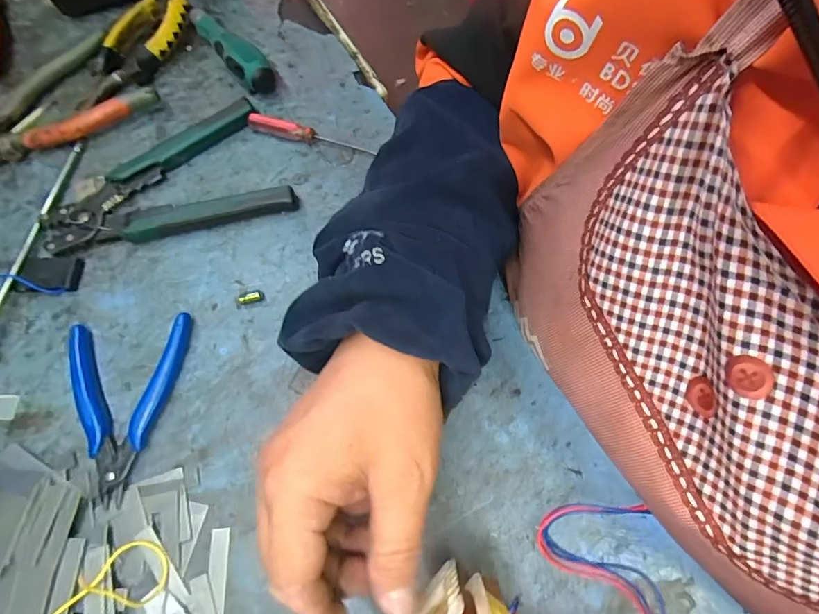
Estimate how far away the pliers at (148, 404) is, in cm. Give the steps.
Opposite edges: (187, 312), (100, 496)
Real span across the view ≈ 13.6 cm
Span in the image = √((187 - 100)² + (496 - 312)²) = 204 px
Focal length ≈ 470 px
Depth = focal length × real span / span in the image = 470 × 13.6 / 204 = 31.3 cm
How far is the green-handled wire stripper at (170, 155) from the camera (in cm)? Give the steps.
Opposite edges: (44, 249), (297, 196)
Real span across the view ≈ 20.7 cm
Span in the image = √((297 - 44)² + (249 - 196)²) = 258 px
Depth = focal length × real span / span in the image = 470 × 20.7 / 258 = 37.7 cm
